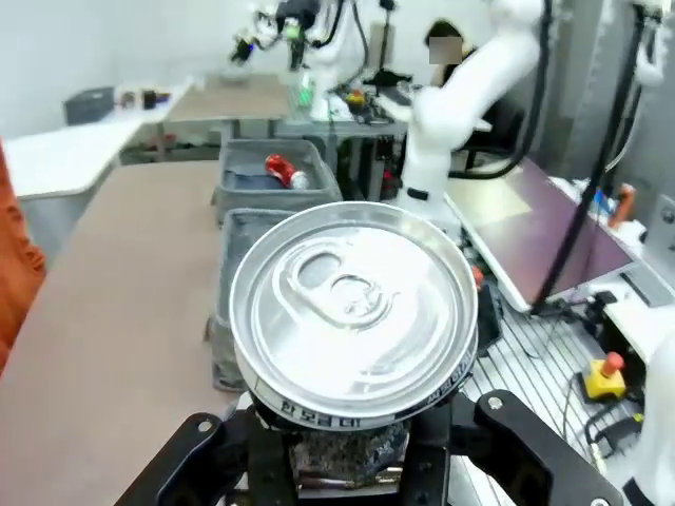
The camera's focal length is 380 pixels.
Query: Which has the lower depth value, the point at (78,291) or the point at (371,101)?
Result: The point at (78,291)
Query: Is the point at (17,174) further back in the scene than the point at (288,247)?
Result: Yes
Query: Find the depth of the point at (261,401). No need to be exact.
Result: Approx. 8cm
Query: Is the point at (601,38) less than 90cm from the camera?
Result: No
Query: How far does the point at (295,300) lie from the point of view of this shot? No need to be exact.
Result: Approx. 9cm
Query: What is the distance between the point at (17,174) and the point at (295,300), measured point to point? No need to be exact.
Result: Approx. 132cm
